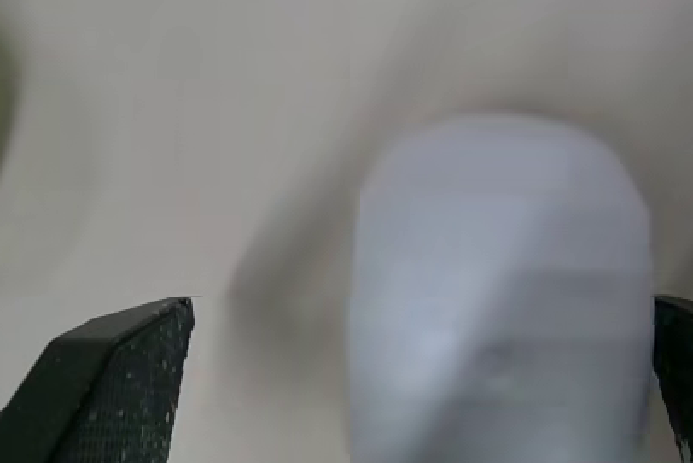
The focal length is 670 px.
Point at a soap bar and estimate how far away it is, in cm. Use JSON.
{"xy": [499, 320], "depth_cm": 7.9}
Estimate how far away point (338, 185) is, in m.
0.11
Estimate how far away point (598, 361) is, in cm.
8.1
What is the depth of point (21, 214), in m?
0.13
